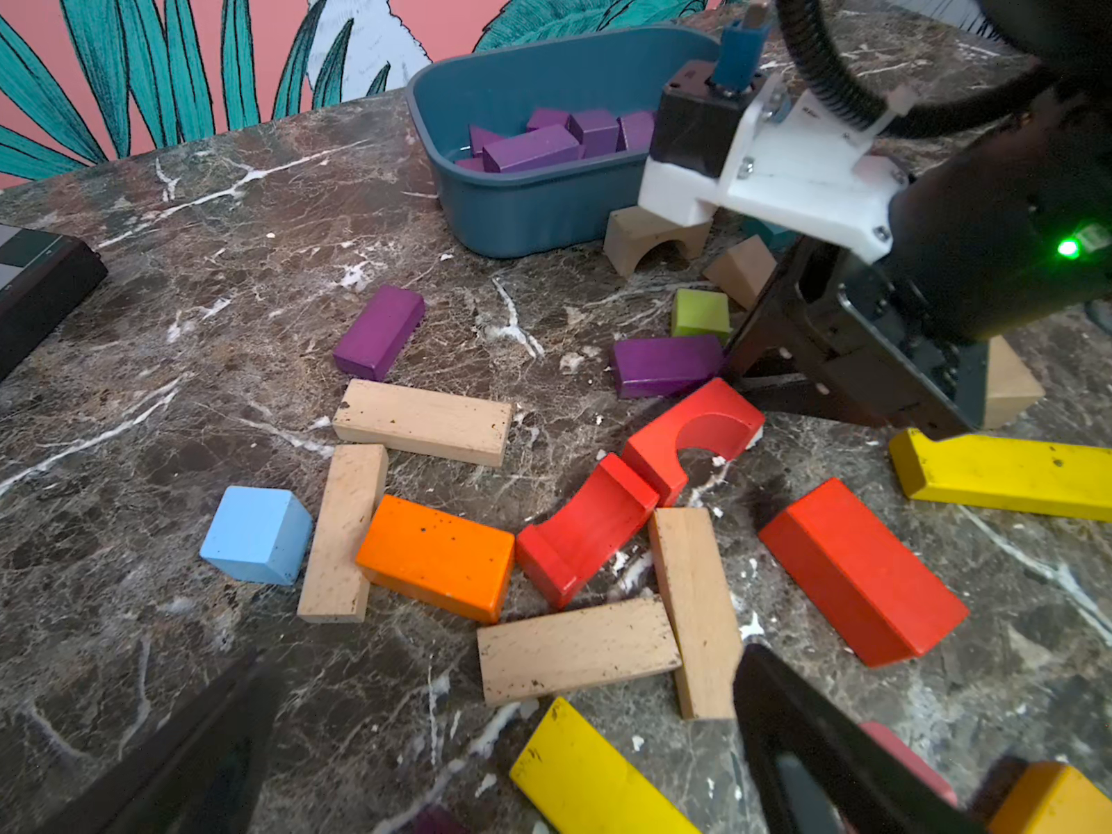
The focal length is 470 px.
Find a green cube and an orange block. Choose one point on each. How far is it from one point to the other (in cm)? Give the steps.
Green cube: at (698, 308), depth: about 27.5 cm
Orange block: at (429, 554), depth: about 18.6 cm
Offset across the image: about 18.0 cm
Depth offset = 27.5 - 18.6 = 8.9 cm
Distance = sqrt(offset across the image^2 + depth offset^2) = sqrt(18.0^2 + 8.9^2) = 20.1 cm
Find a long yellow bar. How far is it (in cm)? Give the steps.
Position in the image: (1031, 476)
Edge pixels: (1016, 510), (1024, 440)
Size in pixels = sqrt((1024 - 1016)^2 + (510 - 440)^2) = 70 px
True size: about 3.3 cm
Depth = focal length * true size / size in pixels = 470 * 3.3 / 70 = 22.2 cm
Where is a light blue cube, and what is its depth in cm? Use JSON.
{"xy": [258, 536], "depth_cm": 19.0}
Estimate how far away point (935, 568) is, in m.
0.206
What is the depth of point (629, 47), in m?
0.380
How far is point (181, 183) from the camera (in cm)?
39.0
